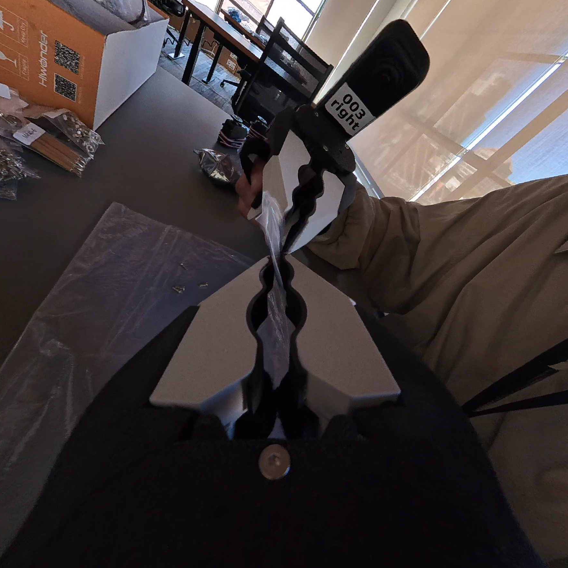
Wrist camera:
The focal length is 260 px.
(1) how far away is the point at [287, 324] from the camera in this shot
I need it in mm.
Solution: 258 millimetres.
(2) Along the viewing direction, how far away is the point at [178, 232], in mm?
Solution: 248 millimetres.
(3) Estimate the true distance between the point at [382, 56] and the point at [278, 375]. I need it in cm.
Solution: 24.9 centimetres.
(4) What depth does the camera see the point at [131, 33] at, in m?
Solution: 0.272 metres.
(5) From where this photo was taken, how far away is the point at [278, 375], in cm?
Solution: 21.3 centimetres.
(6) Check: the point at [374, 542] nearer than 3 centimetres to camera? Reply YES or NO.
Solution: NO.
